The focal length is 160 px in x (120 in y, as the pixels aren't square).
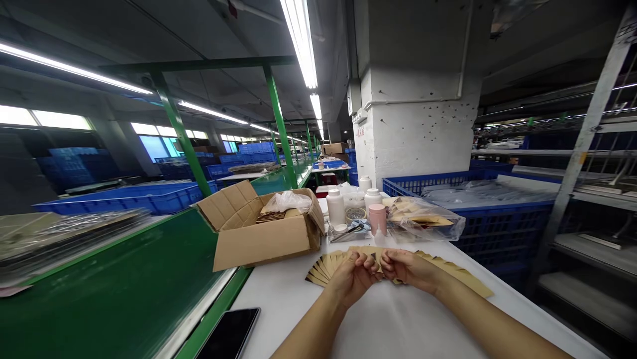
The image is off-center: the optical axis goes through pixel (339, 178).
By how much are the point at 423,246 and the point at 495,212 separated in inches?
14.50

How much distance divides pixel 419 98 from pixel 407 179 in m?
0.711

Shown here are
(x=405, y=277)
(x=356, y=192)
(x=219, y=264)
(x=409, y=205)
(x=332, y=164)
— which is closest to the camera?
(x=405, y=277)

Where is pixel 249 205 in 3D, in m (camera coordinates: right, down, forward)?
(-0.353, 0.139, 0.627)

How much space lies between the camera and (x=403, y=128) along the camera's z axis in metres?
1.095

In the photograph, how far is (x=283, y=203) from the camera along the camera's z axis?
0.592 m

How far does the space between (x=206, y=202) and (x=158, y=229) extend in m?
0.933

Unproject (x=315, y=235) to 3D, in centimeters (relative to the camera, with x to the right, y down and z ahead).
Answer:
(-7.0, 22.4, 47.8)

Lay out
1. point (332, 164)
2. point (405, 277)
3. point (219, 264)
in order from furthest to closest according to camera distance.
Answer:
point (332, 164), point (219, 264), point (405, 277)

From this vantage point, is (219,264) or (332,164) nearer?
(219,264)

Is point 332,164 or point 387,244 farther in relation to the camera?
point 332,164

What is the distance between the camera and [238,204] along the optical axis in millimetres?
572

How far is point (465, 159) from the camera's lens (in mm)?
1209

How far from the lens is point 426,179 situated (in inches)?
47.59

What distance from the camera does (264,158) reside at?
9.898 ft

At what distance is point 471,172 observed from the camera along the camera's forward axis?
1.265 meters

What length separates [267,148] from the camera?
2.906 metres

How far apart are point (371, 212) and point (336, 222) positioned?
0.176 metres

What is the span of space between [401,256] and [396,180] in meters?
0.946

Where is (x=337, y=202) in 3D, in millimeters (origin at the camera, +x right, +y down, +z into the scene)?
(-7, 123, 628)

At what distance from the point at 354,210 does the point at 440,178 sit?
2.954ft

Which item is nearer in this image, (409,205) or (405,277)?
(405,277)

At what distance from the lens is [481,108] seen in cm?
204.4
